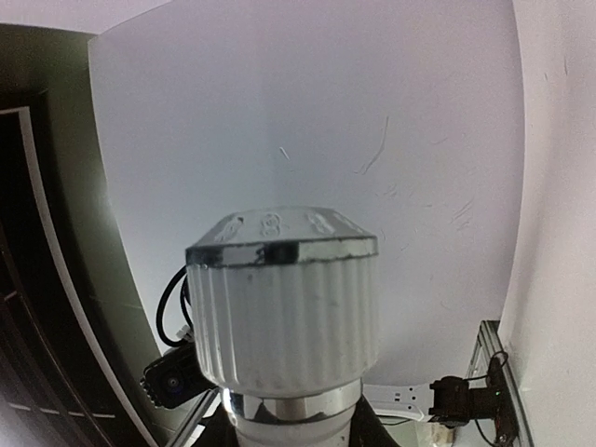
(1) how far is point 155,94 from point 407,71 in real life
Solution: 0.54 m
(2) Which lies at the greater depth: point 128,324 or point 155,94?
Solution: Point 128,324
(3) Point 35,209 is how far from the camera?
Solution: 1.44 m
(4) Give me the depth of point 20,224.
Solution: 1.35 m
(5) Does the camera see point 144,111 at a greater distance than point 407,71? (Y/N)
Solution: Y
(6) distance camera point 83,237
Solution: 1.42 m
